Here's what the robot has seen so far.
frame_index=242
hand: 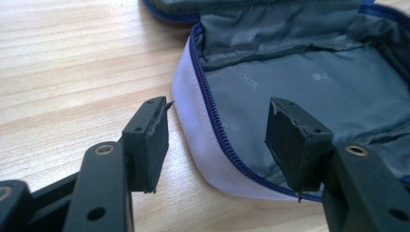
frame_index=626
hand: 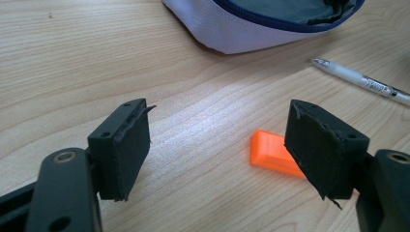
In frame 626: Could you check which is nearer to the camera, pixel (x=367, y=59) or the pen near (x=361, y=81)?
pen near (x=361, y=81)
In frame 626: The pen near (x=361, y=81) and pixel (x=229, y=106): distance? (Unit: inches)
6.0
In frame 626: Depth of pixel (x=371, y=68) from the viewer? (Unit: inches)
9.6
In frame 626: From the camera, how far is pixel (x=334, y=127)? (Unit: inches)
3.0
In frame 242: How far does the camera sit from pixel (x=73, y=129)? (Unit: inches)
5.2
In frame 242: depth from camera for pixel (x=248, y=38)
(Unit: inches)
6.7
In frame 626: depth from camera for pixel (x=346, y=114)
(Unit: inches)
7.5
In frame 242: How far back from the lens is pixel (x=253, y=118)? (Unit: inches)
5.8
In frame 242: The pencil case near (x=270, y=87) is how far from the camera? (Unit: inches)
6.5
